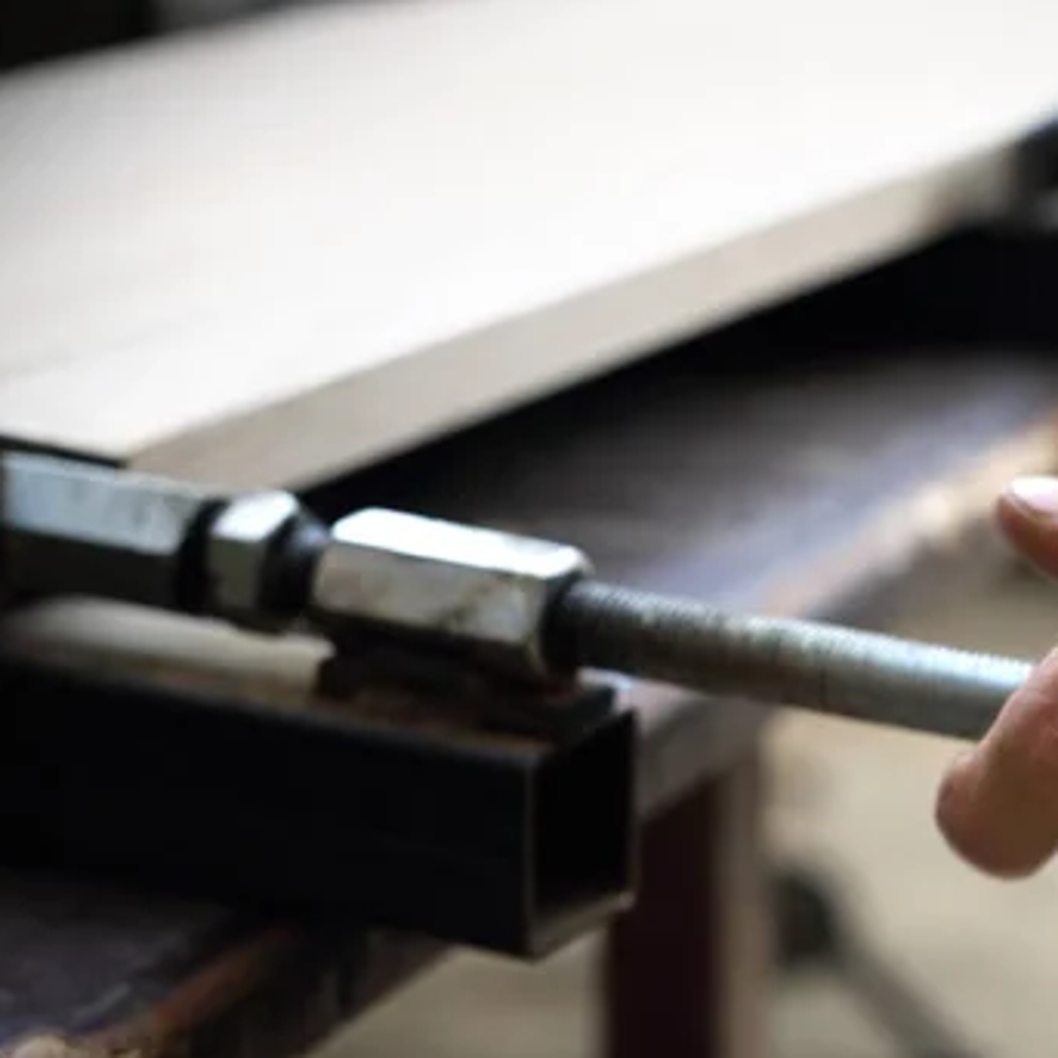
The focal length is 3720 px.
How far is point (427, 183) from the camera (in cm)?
70.8
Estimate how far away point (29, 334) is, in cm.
59.6
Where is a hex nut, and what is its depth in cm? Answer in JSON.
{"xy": [445, 587], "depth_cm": 53.9}
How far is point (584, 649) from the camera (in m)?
0.540
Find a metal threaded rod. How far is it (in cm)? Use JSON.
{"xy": [781, 661], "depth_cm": 53.8}
